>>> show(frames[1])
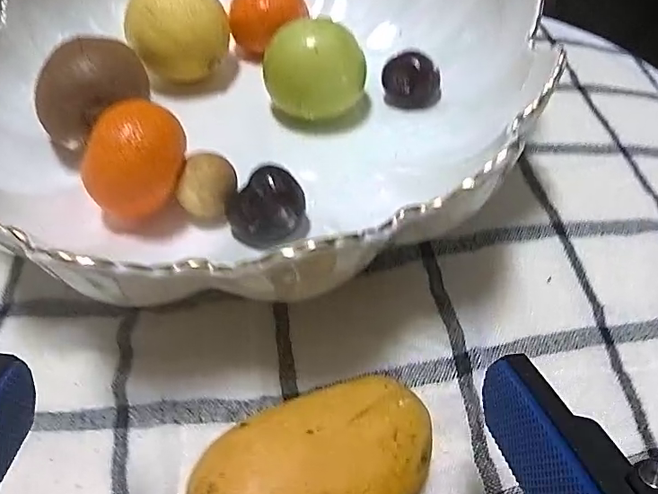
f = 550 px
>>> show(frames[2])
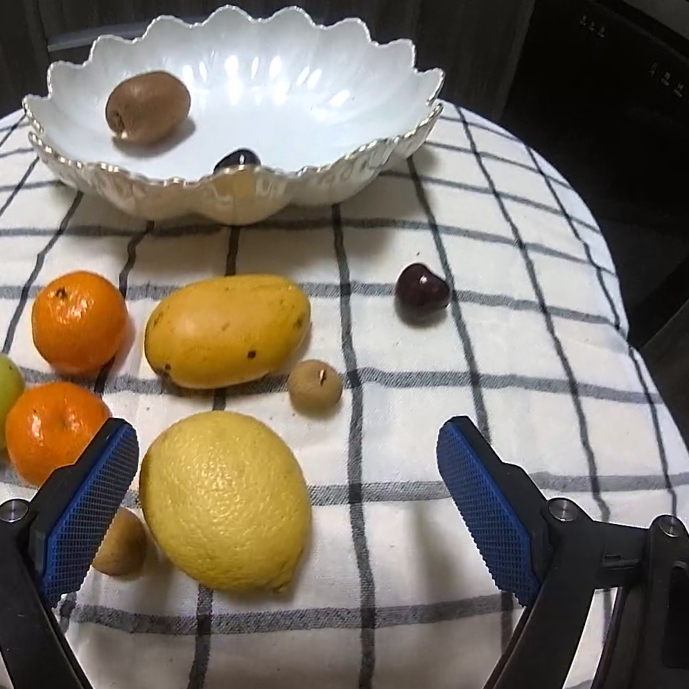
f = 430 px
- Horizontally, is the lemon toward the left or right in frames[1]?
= left
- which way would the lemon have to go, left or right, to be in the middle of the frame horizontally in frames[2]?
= right
